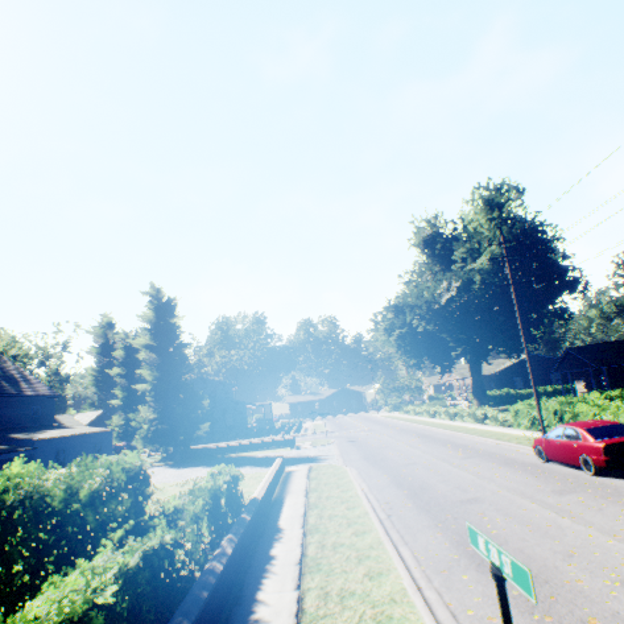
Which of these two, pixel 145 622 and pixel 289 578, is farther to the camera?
pixel 289 578

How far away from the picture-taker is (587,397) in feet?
97.6

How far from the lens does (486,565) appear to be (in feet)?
27.1

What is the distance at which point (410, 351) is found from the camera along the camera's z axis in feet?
162

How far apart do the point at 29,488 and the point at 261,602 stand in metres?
4.86

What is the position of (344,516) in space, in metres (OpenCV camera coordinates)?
(0.96, 6.17, 12.27)

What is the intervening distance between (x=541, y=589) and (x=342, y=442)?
1116 inches

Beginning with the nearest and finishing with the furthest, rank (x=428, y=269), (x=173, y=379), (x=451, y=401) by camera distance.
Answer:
(x=173, y=379)
(x=428, y=269)
(x=451, y=401)

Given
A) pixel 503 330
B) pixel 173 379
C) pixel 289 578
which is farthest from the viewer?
pixel 503 330

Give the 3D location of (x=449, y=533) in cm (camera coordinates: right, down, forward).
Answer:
(333, 549, 1029)

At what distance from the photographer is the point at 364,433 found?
41131 millimetres

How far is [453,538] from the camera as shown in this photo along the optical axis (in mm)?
9895

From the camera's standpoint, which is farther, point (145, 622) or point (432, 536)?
point (432, 536)

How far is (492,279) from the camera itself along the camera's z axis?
43038 mm

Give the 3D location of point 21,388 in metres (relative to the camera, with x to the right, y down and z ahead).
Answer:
(-22.85, 6.11, 30.73)

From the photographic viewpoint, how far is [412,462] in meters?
21.2

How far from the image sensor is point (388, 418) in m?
59.8

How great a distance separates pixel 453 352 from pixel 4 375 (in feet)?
136

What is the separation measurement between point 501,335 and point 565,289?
17.2 meters

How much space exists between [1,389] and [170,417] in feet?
41.4

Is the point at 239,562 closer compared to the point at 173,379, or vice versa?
the point at 239,562

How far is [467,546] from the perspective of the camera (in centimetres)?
931

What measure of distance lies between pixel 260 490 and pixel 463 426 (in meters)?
26.2
